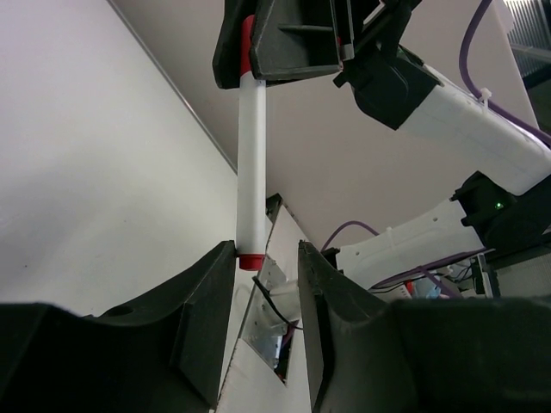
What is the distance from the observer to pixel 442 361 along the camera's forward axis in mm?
31

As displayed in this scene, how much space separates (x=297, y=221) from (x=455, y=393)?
2.791ft

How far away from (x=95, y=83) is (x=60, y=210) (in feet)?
0.728

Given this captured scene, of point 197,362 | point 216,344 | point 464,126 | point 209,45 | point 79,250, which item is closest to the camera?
point 197,362

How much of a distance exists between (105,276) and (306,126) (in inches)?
20.60

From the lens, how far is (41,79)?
40.5 centimetres

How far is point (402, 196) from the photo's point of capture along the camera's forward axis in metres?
0.798

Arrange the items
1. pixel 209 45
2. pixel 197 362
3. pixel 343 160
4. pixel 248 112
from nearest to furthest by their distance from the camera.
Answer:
pixel 197 362 < pixel 248 112 < pixel 209 45 < pixel 343 160

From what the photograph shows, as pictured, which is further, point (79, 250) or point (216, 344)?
point (79, 250)

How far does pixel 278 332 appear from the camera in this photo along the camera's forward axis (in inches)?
23.28

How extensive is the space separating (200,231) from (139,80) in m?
0.282

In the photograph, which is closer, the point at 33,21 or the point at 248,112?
the point at 248,112

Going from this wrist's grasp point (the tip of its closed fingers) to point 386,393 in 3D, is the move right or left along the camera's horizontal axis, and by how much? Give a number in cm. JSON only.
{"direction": "right", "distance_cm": 2.0}

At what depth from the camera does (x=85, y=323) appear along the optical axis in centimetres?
4.2

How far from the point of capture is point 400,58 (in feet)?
0.929

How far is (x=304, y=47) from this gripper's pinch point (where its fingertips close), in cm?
11.6

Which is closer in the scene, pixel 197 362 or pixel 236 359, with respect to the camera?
pixel 197 362

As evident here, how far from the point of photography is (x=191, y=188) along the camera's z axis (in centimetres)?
56.8

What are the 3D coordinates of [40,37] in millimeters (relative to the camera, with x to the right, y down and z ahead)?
(-308, -218, 431)

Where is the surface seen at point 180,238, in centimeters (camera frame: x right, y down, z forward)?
(-14.4, 4.7, 49.2)

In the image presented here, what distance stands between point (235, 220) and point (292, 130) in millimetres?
256

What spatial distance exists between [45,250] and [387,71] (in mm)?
357

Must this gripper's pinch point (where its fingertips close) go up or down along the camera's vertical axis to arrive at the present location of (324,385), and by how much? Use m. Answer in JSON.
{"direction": "down", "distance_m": 0.020}

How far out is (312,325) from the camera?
0.088 m

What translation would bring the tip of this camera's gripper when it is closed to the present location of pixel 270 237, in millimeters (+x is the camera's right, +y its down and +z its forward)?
(-10, 48, 572)

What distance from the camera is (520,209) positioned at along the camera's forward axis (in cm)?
37.9

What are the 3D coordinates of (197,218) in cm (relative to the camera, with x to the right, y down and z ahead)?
(-13.2, 2.0, 54.7)
